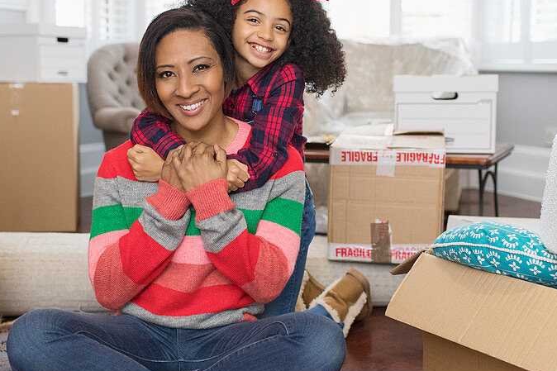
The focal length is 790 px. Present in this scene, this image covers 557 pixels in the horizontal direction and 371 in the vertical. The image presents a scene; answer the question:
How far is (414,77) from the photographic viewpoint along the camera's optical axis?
284cm

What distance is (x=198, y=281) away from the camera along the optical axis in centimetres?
152

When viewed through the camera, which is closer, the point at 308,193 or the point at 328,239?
the point at 308,193

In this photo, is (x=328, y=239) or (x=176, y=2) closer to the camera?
(x=176, y=2)

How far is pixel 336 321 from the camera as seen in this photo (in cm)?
216

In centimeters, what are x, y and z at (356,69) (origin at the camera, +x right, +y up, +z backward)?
(42, 63, -427)

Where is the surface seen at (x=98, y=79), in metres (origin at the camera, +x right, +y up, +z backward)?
(-0.92, 0.54, -4.02)

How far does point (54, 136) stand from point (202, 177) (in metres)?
1.92

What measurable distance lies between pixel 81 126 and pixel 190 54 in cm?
321

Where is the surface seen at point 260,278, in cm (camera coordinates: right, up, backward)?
(-3, -17, -148)

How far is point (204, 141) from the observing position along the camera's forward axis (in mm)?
1615

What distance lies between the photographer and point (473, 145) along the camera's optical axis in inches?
112

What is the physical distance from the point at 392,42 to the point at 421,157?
210cm

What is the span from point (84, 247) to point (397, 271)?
3.36 ft

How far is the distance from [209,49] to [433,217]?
3.57 ft

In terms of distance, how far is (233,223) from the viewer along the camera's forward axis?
1.42 metres

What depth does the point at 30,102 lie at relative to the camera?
10.4 ft

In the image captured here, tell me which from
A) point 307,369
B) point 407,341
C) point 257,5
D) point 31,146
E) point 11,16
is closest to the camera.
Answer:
point 307,369

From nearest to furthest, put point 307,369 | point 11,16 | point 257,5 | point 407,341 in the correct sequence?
point 307,369 < point 257,5 < point 407,341 < point 11,16

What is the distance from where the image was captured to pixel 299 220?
5.20 ft

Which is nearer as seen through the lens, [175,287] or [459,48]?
[175,287]

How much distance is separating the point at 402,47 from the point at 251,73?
8.66ft

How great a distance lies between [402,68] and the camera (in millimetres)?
4231
